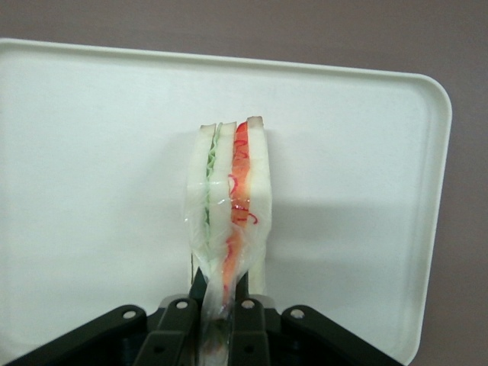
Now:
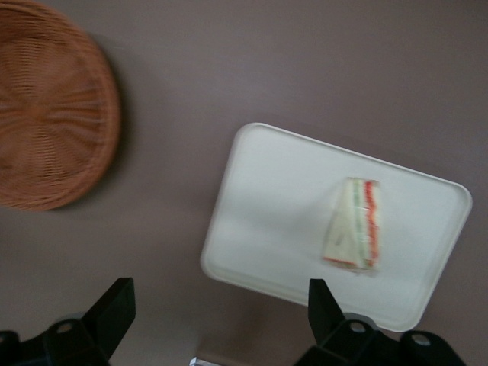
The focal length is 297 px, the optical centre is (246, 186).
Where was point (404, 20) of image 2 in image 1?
out of view
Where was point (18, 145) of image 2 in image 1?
out of view
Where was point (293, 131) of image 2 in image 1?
[82, 44]
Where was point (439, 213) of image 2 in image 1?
[402, 140]
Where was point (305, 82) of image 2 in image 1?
out of view
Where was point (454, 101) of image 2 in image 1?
out of view
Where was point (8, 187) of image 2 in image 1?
out of view
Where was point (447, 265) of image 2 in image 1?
[440, 232]
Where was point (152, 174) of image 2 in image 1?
out of view
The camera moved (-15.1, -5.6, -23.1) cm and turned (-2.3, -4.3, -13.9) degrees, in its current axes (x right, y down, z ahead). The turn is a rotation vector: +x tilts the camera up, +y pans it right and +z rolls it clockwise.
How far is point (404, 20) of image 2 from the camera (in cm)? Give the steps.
Same point in image 1: out of view, so can't triangulate
Depth ~ 42.3 cm
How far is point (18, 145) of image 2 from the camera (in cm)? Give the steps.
Same point in image 1: out of view, so can't triangulate
Depth ~ 46.9 cm
